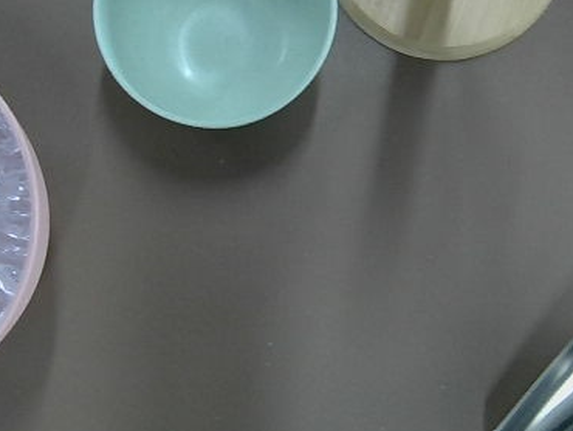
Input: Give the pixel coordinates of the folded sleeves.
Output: Folded sleeves not found
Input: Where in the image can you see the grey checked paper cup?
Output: Not in this picture
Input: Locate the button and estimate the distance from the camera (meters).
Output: Not in view
